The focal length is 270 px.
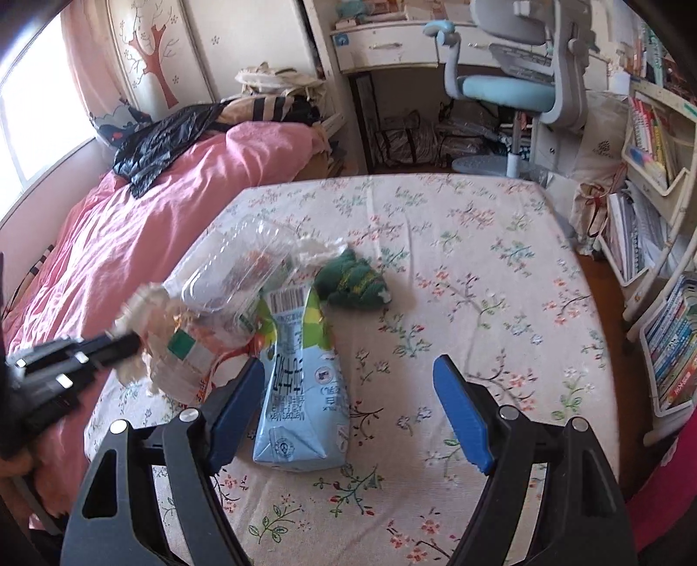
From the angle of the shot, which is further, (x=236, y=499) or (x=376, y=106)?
(x=376, y=106)

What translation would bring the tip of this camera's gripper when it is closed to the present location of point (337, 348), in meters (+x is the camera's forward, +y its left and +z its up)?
(0.074, 0.009, -0.006)

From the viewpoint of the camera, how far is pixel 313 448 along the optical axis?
0.12 metres

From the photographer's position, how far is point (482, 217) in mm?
271

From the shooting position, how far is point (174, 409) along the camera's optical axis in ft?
0.61

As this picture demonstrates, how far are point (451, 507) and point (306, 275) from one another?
20.3 cm

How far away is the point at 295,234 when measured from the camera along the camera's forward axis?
0.32 meters

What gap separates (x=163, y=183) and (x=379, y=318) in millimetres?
639

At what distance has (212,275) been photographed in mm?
189

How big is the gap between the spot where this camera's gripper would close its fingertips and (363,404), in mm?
57

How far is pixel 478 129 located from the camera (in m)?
1.11

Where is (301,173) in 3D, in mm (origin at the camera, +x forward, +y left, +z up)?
(634, 120, 306)

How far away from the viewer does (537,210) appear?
10.17 inches

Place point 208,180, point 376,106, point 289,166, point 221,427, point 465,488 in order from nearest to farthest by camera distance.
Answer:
1. point 221,427
2. point 465,488
3. point 208,180
4. point 289,166
5. point 376,106

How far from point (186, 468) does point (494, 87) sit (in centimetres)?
80.0

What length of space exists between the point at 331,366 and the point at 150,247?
36.7 centimetres

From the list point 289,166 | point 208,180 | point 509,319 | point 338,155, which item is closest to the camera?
point 509,319

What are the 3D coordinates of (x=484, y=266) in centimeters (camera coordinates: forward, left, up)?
(22.5, -12.6, 2.5)

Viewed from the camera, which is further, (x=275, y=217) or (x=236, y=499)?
(x=275, y=217)

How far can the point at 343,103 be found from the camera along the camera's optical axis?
3.089ft

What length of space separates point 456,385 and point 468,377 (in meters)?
0.10

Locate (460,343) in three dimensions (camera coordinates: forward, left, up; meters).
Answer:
(0.182, -0.082, -0.037)

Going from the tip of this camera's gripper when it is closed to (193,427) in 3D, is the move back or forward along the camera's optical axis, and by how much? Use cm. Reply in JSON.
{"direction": "back", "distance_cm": 7.1}

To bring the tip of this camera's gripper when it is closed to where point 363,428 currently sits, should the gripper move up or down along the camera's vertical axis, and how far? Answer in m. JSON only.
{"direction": "down", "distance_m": 0.051}

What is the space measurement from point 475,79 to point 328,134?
1.768ft

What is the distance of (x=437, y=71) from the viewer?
41.98 inches

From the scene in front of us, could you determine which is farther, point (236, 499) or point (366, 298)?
point (366, 298)
